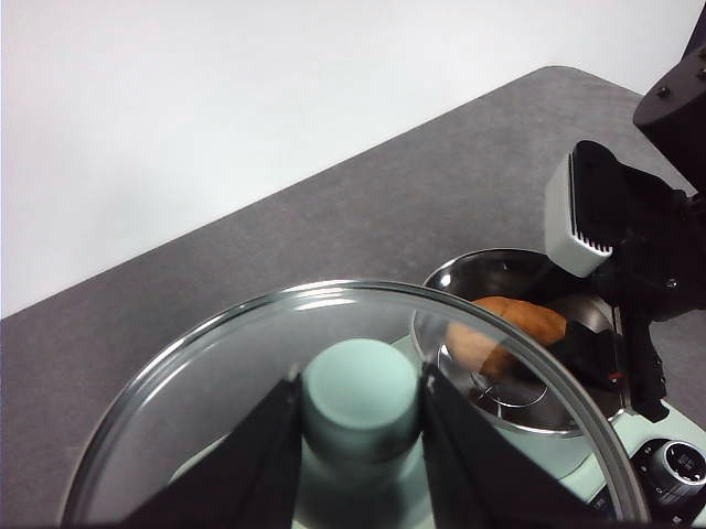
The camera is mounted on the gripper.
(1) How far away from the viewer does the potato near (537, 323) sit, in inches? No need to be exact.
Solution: 12 in
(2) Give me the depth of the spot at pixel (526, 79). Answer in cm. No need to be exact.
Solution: 89 cm
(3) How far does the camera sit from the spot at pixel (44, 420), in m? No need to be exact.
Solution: 0.46 m
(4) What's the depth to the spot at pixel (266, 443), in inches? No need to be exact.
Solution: 3 in
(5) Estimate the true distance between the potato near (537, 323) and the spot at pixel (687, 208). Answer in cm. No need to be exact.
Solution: 10 cm
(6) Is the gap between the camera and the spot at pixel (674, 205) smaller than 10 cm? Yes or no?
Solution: No
